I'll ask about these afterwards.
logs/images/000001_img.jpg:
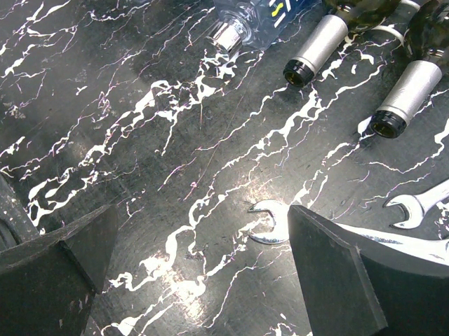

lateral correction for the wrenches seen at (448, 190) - Right.
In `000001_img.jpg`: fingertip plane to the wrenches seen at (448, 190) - 8.6 cm.
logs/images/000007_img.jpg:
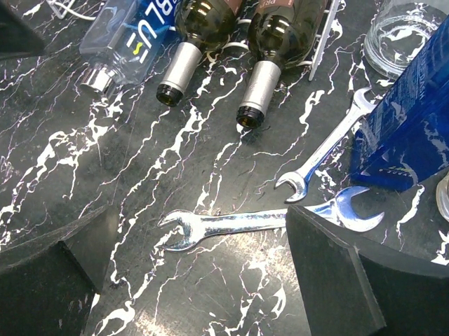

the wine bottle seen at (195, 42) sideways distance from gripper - Left 0.6 cm.
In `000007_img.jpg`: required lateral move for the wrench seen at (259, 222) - Right.
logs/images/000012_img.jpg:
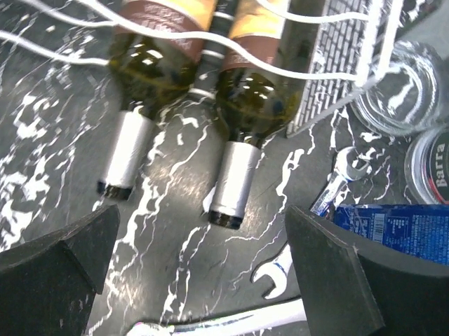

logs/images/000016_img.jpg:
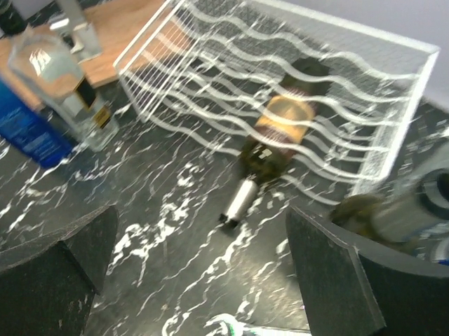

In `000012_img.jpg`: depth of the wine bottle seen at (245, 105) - 23.7 cm.
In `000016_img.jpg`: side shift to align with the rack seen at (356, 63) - Right 22.6 cm.
